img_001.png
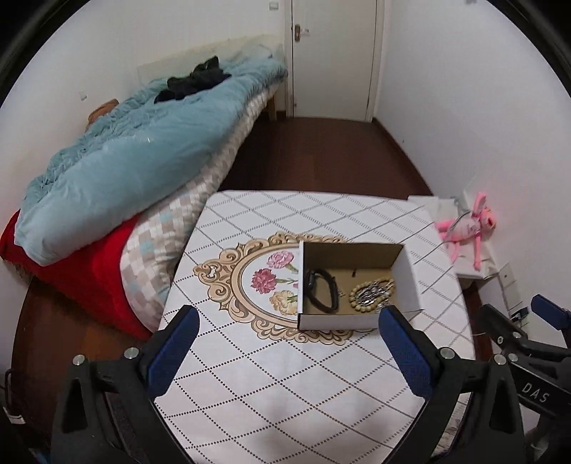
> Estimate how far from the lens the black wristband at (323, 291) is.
I'd estimate 0.355 m.
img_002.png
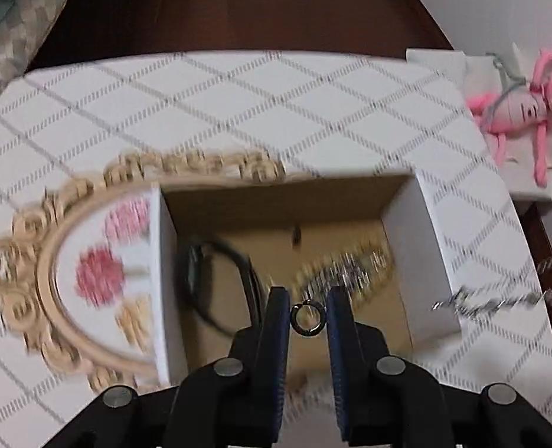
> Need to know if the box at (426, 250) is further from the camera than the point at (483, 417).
Yes.
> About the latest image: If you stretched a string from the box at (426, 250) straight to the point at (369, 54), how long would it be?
I'd say 1.038 m.
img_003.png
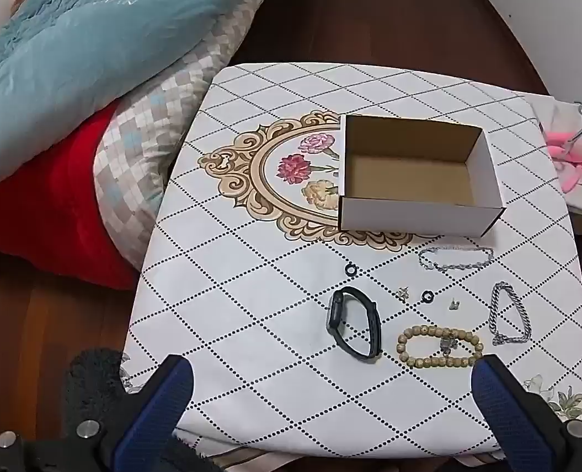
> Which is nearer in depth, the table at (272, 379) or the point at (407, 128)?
Should be the table at (272, 379).
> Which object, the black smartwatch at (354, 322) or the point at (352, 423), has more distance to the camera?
It would be the black smartwatch at (354, 322).
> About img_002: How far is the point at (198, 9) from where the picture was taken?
Its depth is about 1.076 m.
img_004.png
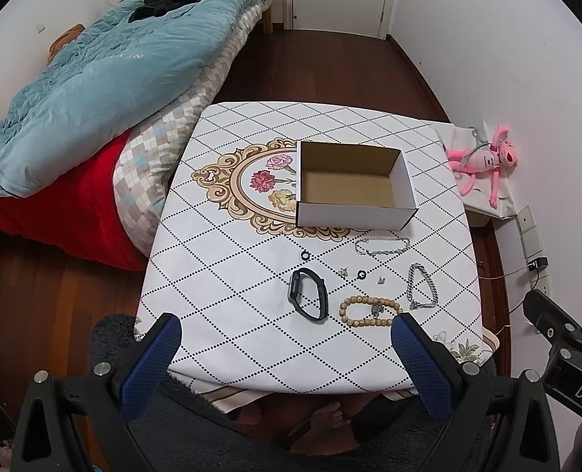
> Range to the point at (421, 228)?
I'd say 0.401 m.
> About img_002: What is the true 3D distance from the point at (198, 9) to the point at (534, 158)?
Straight line: 1.135 m.
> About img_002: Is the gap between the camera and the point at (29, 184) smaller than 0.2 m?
No.
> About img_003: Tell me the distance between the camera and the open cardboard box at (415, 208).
That's 0.323 m.
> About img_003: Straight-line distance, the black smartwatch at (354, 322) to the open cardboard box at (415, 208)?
That's roughly 0.132 m.
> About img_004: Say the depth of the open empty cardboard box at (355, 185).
Around 0.432 m.
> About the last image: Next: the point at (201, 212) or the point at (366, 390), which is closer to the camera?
The point at (366, 390), I think.
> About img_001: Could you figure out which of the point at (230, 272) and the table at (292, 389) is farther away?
the point at (230, 272)
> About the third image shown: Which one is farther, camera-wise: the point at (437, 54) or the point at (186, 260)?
I'd go with the point at (437, 54).
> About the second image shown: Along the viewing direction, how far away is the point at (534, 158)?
Roughly 0.673 m.
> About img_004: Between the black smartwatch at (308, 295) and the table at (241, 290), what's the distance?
Close to 0.097 m.
